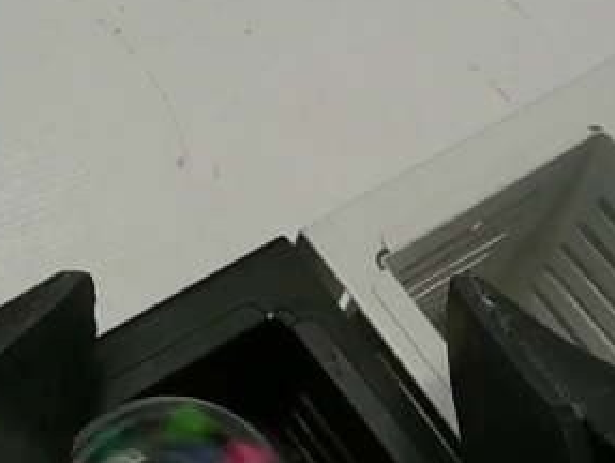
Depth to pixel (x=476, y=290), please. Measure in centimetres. 13.5 centimetres
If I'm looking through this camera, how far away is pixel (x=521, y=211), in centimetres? 22.7 centimetres
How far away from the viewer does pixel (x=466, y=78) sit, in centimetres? 39.7 centimetres
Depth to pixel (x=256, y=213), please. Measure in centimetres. 34.2 centimetres
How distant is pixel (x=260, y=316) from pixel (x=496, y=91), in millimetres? 255 millimetres
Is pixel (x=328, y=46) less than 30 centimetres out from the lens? No
